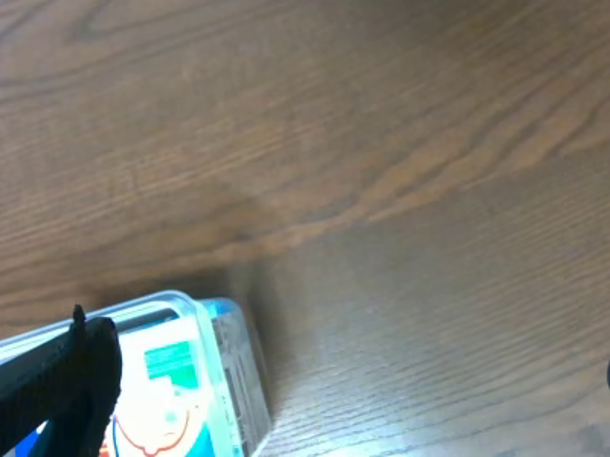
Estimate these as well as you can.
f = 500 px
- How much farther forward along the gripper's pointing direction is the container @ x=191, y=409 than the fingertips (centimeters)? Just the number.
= 16.1
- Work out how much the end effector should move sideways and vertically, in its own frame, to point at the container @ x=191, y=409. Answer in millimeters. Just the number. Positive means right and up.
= -116, -202
